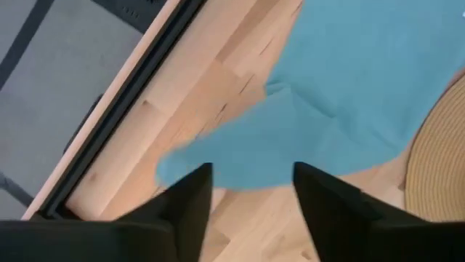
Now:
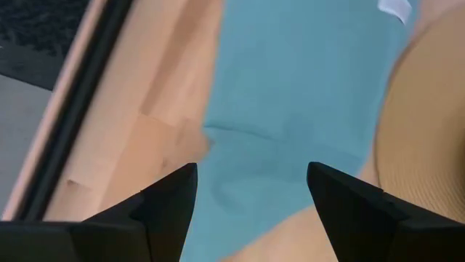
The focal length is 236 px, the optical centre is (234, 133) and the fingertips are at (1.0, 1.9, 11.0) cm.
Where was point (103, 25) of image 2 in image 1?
out of view
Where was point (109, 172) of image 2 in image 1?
[178, 102]
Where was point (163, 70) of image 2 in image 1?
[244, 27]
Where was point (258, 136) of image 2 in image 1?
[309, 103]
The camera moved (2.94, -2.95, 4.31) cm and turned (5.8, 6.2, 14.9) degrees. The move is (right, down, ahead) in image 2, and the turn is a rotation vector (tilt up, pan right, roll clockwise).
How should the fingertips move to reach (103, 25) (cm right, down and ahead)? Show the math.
Match in image 1: out of view, so can't triangulate
Estimated depth ≈ 25.2 cm
Right of the camera ≈ -14.2 cm
Down from the camera ≈ -11.7 cm
Offset = (right, down, depth) - fingertips = (-14.2, -11.7, 25.2) - (1.0, 1.9, 11.0) = (-15.2, -13.6, 14.2) cm
Between the fingers? no
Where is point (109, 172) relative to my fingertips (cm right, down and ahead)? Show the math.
Match in image 1: (178, 102)
Lens distortion: small
Corrected for the turn = (178, 102) rotated by (-5.8, -6.2, -14.9) degrees = (148, 144)
Parallax in x = 148 - 109 = 39 px
Pixels from centre = 148 - 234 = -86 px
Depth = (focal length * move right - pixels from centre * move ahead) / parallax = (236 * 2.94 - (-86) * 4.31) / 39 = (693.84 - (-370.66)) / 39 = 1064.5 / 39 = 27.3 cm
Right of the camera ≈ -14.7 cm
Down from the camera ≈ 4.5 cm
Offset = (right, down, depth) - fingertips = (-14.7, 4.5, 27.3) - (1.0, 1.9, 11.0) = (-15.7, 2.6, 16.3) cm
Between the fingers? no
